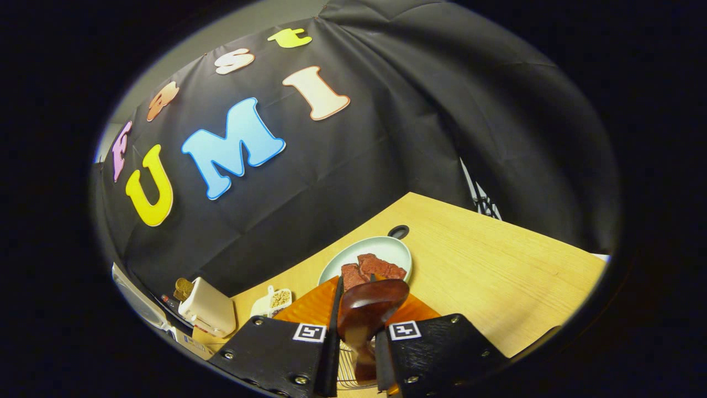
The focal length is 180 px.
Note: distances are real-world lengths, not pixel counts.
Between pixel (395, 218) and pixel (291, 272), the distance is 13.2 inches.
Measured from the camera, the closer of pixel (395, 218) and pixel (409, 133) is pixel (395, 218).
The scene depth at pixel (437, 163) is 23.9 inches.
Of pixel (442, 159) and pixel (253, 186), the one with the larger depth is pixel (442, 159).
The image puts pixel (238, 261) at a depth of 20.4 inches.
